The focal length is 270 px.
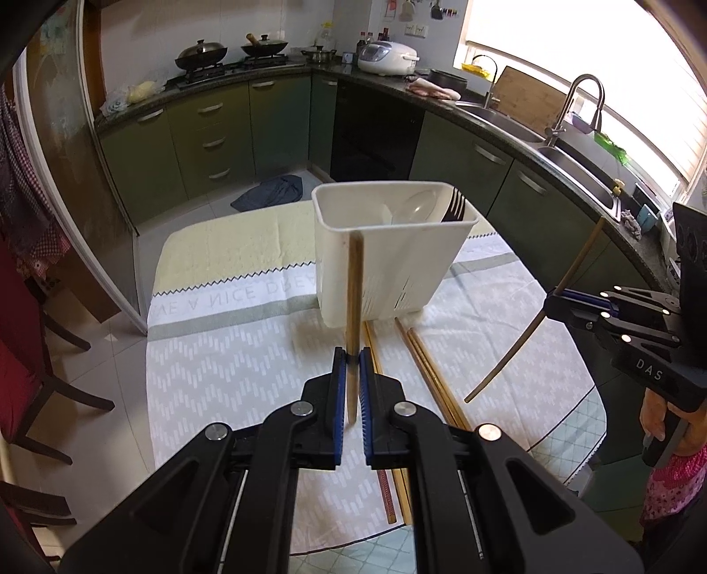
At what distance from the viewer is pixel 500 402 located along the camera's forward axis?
27.7cm

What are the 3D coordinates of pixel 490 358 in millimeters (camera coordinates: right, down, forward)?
(180, 89, 312)

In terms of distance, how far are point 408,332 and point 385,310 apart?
4.1cm

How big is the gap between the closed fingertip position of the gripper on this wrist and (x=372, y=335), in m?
0.191

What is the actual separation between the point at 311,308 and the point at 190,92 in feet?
4.629

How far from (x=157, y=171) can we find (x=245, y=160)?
561 mm

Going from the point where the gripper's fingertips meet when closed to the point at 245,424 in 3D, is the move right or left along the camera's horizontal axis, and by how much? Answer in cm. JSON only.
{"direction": "left", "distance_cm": 10.9}

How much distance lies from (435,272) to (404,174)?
1003 mm

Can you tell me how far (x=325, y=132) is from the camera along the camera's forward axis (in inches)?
56.99

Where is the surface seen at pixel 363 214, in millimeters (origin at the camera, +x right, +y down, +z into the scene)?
(12, -71, 252)

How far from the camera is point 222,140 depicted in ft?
4.139

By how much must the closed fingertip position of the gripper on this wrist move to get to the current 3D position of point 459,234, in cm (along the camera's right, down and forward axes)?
(9.7, -8.4, 9.6)

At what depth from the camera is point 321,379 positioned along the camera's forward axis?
0.099m

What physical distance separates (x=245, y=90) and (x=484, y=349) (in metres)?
1.595

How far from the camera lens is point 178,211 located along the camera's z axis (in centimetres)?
141.8

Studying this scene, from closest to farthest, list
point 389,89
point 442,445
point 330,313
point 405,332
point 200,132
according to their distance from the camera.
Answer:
point 442,445
point 330,313
point 405,332
point 389,89
point 200,132

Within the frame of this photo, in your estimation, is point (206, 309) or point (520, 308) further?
point (520, 308)

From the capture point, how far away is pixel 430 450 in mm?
62

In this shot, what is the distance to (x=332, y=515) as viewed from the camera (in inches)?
7.63

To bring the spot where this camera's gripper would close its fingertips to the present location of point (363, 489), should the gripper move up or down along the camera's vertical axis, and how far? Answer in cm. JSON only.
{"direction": "down", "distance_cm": 16.1}

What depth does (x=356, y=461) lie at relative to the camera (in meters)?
0.232

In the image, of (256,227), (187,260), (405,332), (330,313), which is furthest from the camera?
(256,227)

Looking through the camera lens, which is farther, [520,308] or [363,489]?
[520,308]

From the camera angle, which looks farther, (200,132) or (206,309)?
(200,132)

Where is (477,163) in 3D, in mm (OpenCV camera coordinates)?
(441, -443, 807)

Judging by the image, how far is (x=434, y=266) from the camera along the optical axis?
0.263 m

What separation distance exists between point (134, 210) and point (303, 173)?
1.196 meters
